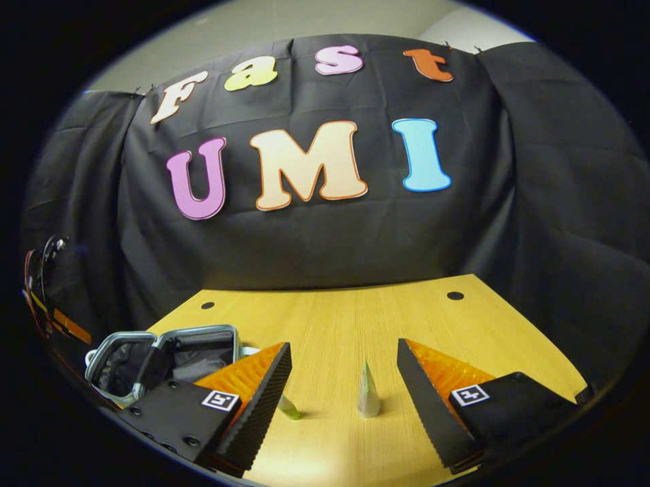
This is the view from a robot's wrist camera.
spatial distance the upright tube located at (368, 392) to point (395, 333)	296 mm
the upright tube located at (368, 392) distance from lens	199 mm
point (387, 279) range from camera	721 mm
